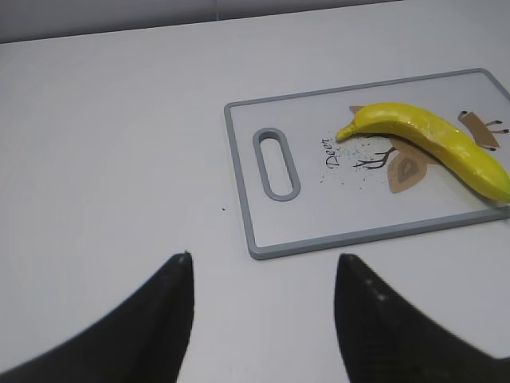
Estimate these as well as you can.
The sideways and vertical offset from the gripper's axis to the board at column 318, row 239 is 5.4 centimeters right and 10.6 centimeters down.
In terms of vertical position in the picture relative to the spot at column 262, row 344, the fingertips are further up.
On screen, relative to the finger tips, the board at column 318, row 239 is higher.
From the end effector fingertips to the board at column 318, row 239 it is 24.8 centimeters.
